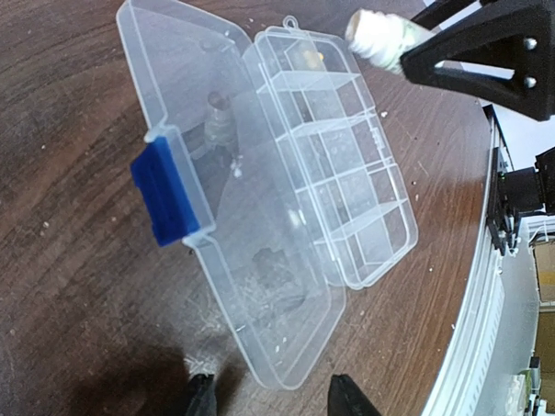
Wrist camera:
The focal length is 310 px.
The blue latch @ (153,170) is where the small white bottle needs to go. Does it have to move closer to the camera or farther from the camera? Closer
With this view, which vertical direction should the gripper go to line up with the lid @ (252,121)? Up
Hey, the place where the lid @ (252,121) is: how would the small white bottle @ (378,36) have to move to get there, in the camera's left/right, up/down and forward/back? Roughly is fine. Left by 58 mm, down by 44 mm and forward by 7 mm
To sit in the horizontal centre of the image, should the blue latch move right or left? Right
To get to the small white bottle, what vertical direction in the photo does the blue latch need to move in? Up
